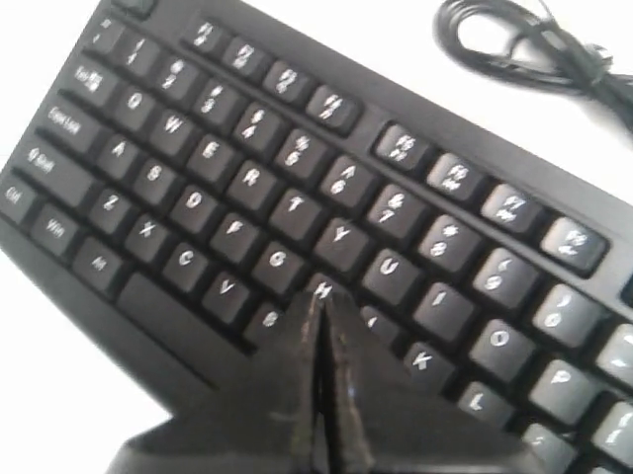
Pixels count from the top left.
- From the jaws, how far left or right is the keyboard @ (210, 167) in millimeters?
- 39 millimetres left
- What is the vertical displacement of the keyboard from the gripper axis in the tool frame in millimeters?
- 29 millimetres up
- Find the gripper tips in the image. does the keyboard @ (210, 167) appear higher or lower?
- Higher
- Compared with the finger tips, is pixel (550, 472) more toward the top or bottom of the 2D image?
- Bottom
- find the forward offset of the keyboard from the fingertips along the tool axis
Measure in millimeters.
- Around 70 millimetres
